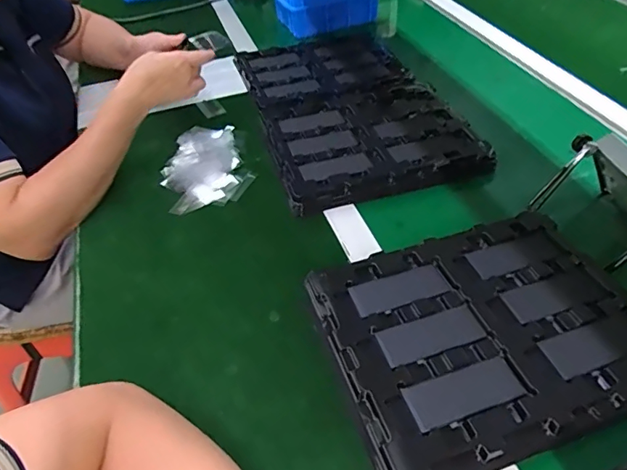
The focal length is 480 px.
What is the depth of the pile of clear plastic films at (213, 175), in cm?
69.2
